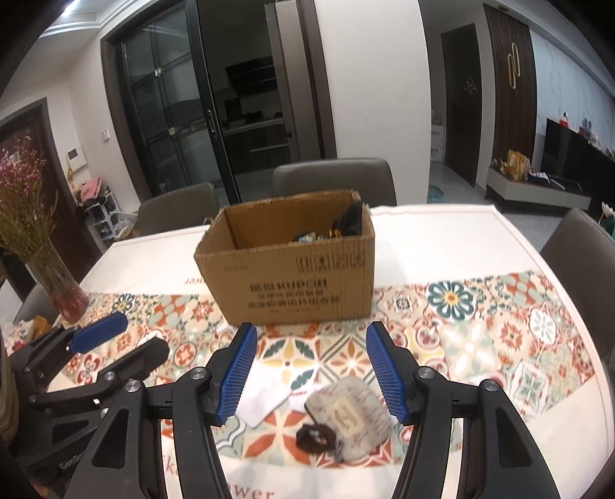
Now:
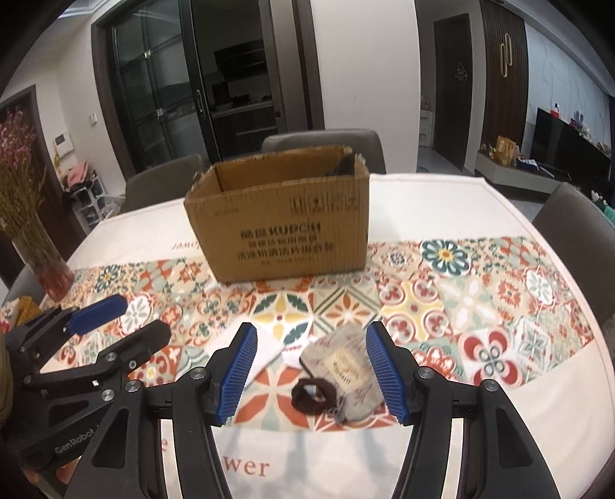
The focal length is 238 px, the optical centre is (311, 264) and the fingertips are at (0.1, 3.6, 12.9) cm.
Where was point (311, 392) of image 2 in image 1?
[314, 434]
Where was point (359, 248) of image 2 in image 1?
[364, 299]
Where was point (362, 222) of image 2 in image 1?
[367, 277]
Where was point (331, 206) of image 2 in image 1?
[336, 265]
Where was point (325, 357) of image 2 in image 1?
[328, 405]
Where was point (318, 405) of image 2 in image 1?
[320, 446]
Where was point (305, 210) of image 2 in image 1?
[311, 269]
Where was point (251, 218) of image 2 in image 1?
[259, 274]
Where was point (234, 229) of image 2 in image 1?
[244, 283]
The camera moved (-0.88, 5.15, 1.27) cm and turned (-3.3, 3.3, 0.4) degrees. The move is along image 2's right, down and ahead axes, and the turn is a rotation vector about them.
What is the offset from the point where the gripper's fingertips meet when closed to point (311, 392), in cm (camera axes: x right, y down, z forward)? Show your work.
Match in image 1: (314, 434)
Lens distortion: too large to triangulate
Depth ≈ 23.1 cm
Right of the camera ≈ 0.0 cm
Down from the camera ≈ 14.0 cm
From the fingertips = (right, down, depth) - fingertips = (0.0, 14.0, 23.1) - (0.1, 3.6, 12.9) = (-0.1, 10.4, 10.2) cm
Would the fingertips close on that exact spot? no
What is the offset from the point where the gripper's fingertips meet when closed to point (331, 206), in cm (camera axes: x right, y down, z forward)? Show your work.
Match in image 1: (336, 265)
Lens distortion: small
Without the rotation = (336, 265) rotated by (3.3, -3.3, -0.4) degrees = (322, 251)
Parallax in y = 251 - 206 = 45 px
Pixels from centre = 251 - 264 = -13 px
Depth = (focal length × move down - pixels from centre × move ahead) / parallax = (238 × 5.15 - (-13) × 1.27) / 45 = (1225.7 - (-16.51)) / 45 = 1242.21 / 45 = 27.6 cm
Right of the camera = (x - centre x) × depth / focal length = (331 - 311) × 27.6 / 238 = 2.3 cm
Down from the camera = (y - centre y) × depth / focal length = (206 - 264) × 27.6 / 238 = -6.7 cm
From the fingertips = (right, down, depth) - fingertips = (2.3, -6.7, 27.6) - (0.1, 3.6, 12.9) = (2.2, -10.3, 14.7) cm
Would the fingertips close on that exact spot? no
